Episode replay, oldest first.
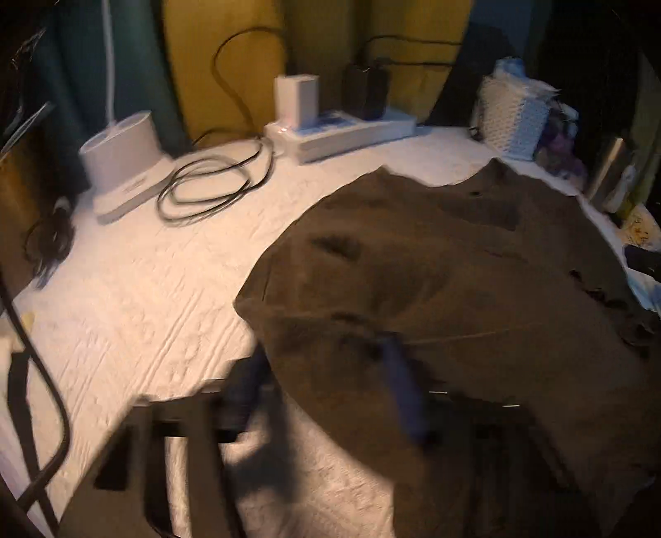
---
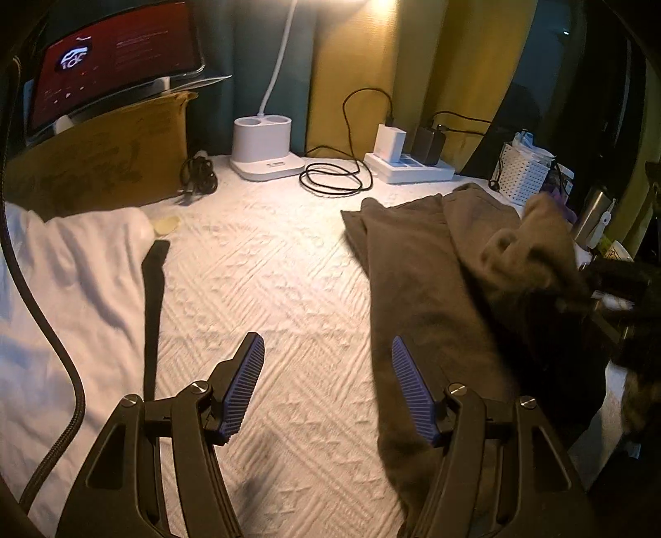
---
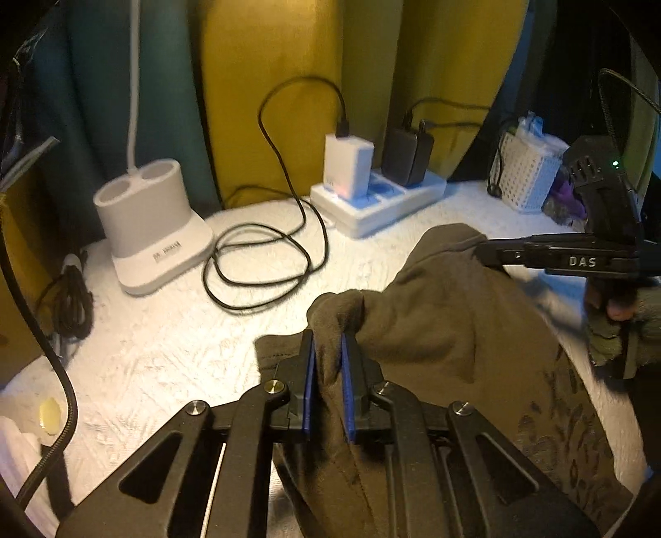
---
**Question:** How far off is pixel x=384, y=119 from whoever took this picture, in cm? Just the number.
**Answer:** 25.3

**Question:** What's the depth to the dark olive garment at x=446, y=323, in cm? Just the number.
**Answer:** 14.9

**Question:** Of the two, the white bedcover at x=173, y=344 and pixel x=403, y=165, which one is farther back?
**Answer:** pixel x=403, y=165

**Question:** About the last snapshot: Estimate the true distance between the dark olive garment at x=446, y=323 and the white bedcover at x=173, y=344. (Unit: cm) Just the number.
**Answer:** 18.5

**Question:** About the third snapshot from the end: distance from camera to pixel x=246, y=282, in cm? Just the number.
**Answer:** 14.0

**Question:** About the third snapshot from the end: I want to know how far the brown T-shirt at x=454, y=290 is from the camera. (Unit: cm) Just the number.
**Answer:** 14.0

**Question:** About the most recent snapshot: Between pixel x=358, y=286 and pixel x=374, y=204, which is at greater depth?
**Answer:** pixel x=374, y=204

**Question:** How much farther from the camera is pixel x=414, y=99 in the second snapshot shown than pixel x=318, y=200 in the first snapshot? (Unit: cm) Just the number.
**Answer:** 15.3

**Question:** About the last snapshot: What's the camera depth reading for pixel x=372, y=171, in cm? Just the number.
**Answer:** 29.7

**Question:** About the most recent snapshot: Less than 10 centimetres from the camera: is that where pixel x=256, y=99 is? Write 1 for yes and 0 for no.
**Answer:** 0

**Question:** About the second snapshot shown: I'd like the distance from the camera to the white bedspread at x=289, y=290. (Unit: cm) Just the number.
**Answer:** 20.2

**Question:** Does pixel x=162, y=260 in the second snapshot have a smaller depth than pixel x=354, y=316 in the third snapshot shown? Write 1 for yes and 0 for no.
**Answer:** 0

